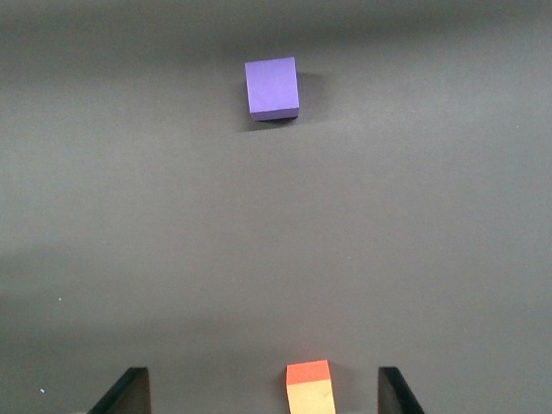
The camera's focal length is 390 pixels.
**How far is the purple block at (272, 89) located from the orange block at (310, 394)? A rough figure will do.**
41 cm

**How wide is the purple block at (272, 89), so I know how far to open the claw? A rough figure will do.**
6 cm

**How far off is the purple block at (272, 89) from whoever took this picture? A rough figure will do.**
48 cm

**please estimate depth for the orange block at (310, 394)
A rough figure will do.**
53 cm

